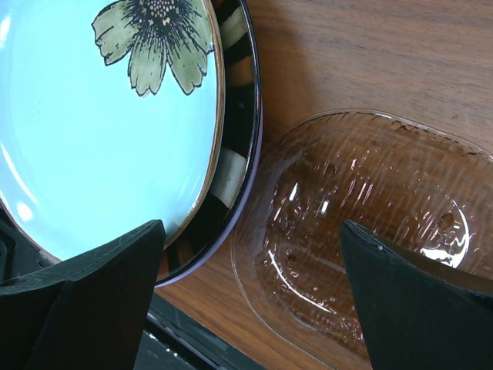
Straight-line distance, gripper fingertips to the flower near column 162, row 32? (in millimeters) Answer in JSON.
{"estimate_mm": 108}
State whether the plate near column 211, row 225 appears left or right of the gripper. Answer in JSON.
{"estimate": "left"}
